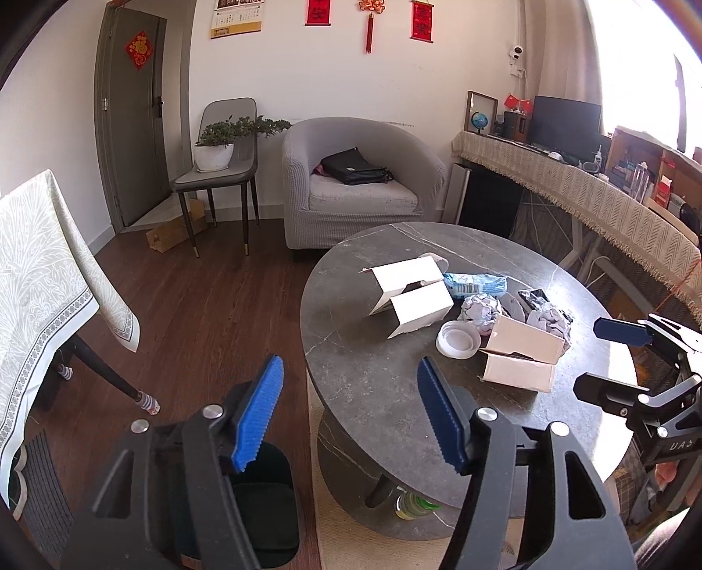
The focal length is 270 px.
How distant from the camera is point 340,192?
42.65 inches

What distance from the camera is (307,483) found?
531 mm

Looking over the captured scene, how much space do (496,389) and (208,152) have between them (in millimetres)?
1424

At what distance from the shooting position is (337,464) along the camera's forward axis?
18.59 inches

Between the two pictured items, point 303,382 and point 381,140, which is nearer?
point 303,382

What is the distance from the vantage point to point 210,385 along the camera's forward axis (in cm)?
72.9

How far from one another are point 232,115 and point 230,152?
276 mm

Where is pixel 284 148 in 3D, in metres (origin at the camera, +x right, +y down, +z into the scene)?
(-0.262, -0.578, 0.967)

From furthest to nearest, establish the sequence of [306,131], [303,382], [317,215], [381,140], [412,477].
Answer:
[381,140] > [306,131] > [317,215] > [303,382] > [412,477]

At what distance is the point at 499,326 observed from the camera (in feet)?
0.66

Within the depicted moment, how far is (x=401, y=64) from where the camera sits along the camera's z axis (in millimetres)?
1171

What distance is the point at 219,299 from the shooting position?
105.0cm

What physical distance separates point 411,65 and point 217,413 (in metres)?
1.84

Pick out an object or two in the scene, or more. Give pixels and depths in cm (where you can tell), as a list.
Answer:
- red ornament (139,50)
- grey chair (219,174): 110.9 cm
- potted plant (216,146): 106.4 cm
- grey armchair (351,188): 113.0 cm
- closed door (132,118)
- calendar (238,17)

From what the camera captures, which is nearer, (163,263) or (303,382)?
(303,382)

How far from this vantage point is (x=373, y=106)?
1341 mm

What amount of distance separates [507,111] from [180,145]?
9.442 feet

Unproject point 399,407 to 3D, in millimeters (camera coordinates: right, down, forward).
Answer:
(39, 90, 191)
